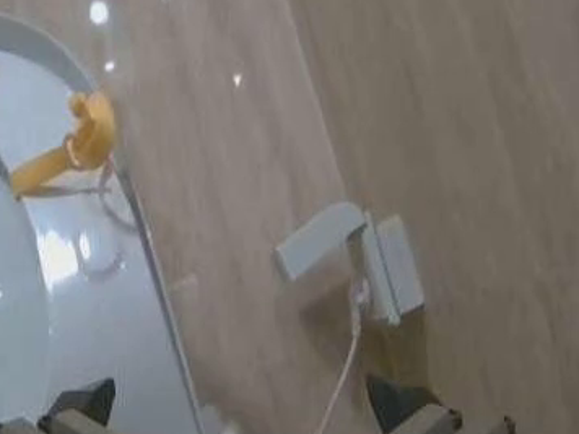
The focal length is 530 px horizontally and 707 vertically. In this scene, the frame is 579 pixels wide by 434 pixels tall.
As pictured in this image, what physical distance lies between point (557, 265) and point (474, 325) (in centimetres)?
13.9

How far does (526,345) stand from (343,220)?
25.0 centimetres

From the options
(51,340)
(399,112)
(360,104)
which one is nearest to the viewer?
(51,340)

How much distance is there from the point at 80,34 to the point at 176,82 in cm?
16.4

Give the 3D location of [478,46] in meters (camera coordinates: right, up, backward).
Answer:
(0.151, 0.104, -0.454)

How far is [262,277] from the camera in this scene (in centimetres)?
78.2

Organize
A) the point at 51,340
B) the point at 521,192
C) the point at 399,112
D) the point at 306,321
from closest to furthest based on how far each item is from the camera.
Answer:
the point at 51,340, the point at 521,192, the point at 399,112, the point at 306,321

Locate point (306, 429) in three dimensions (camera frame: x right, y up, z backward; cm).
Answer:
(2.2, -22.5, -74.9)

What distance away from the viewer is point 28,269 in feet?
1.469

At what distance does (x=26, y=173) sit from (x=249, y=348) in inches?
16.39

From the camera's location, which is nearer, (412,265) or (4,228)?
(4,228)

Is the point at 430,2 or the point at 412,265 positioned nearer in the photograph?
the point at 430,2

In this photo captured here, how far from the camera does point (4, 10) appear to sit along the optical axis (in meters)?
0.795

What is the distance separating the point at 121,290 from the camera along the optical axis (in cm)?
37.7

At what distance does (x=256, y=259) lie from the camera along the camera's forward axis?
0.786 m

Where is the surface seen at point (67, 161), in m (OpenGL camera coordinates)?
(-0.179, 0.033, -0.408)

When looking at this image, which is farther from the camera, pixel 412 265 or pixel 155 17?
pixel 155 17

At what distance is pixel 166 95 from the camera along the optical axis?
81.3 centimetres

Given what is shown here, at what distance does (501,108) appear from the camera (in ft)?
1.456

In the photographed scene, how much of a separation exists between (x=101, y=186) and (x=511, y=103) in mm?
325

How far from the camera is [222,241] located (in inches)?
30.89

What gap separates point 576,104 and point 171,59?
1.971 feet

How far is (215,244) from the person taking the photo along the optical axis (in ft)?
2.570
